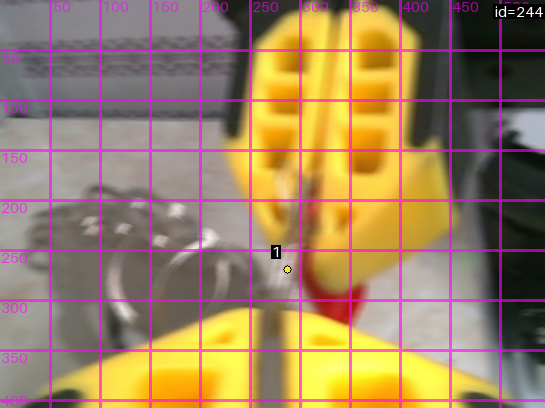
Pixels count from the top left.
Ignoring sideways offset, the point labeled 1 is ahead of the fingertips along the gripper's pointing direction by 2.0cm.
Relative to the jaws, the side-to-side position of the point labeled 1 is 0.3cm to the right.
